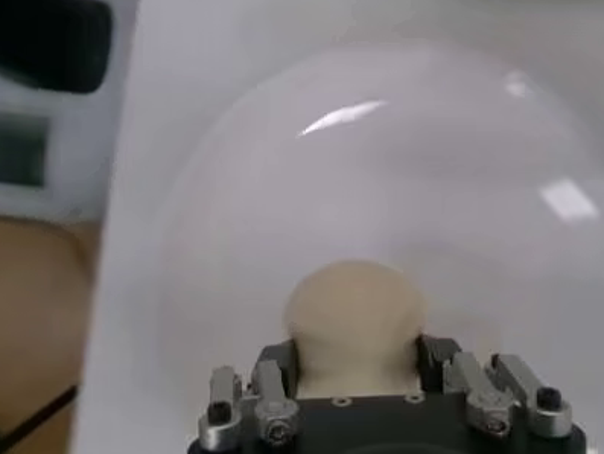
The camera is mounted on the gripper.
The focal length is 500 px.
How far is point x=320, y=119 from me, looking through this camera?
1) 47.1cm
2) 33.3cm
3) 23.6cm
2
Is it more than 50cm from the camera to the plate at x=452, y=177?
1) Yes
2) No
2
For this image, determine the depth of point x=438, y=166.
1) 33.7cm
2) 80.8cm
3) 52.2cm
1
From where the camera stands, is point x=496, y=136 or point x=228, y=427 closer?
1) point x=496, y=136
2) point x=228, y=427
2
If I'm looking through this camera, how far away is point x=92, y=60?
1) 86.4cm
2) 172.0cm
3) 43.4cm
4) 21.8cm
1
What is the true 3D distance from point x=320, y=119 to the plate at x=452, y=177?
1) 9.8cm
2) 74.9cm
3) 38.0cm
4) 19.3cm
1
So how far away from us is point x=116, y=96 in this picture?
1) 87.3cm
2) 165.0cm
3) 311.9cm
1
At what distance from the camera does point x=209, y=355 appear?
1) 32.5cm
2) 46.7cm
1
